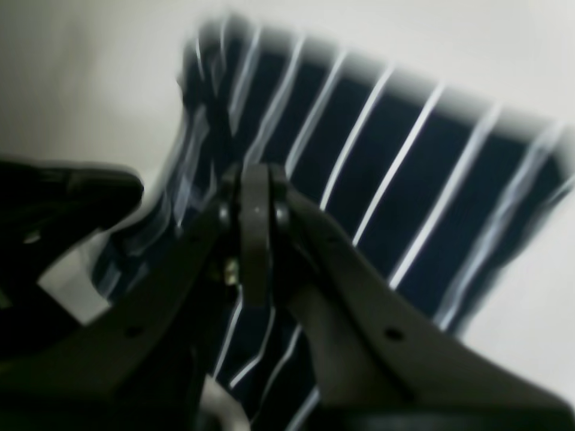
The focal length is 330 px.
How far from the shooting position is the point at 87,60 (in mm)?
336

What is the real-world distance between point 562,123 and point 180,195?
10.13 inches

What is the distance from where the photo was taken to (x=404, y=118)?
0.22m

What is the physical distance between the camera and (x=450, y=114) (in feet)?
0.69

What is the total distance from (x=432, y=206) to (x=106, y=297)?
0.28 m

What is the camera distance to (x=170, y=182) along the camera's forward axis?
0.914 ft

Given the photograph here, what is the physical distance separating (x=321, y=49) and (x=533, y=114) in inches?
5.55

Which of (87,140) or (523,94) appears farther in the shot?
(87,140)

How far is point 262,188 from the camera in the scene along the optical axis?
99 mm

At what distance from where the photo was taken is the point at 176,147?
0.921 feet

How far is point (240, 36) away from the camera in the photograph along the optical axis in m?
0.27

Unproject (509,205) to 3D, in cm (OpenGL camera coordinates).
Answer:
(12.5, 0.6, -19.5)

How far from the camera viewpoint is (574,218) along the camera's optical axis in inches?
7.30

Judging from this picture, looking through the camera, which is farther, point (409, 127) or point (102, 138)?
point (102, 138)

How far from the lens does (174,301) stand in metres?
0.06

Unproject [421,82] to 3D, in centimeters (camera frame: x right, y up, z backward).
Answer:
(8.6, 8.6, -21.9)

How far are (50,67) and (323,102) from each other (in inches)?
13.16

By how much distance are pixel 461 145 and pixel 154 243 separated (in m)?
0.24

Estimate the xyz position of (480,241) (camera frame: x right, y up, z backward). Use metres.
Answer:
(0.110, -0.015, -0.198)

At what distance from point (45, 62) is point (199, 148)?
26.0 centimetres
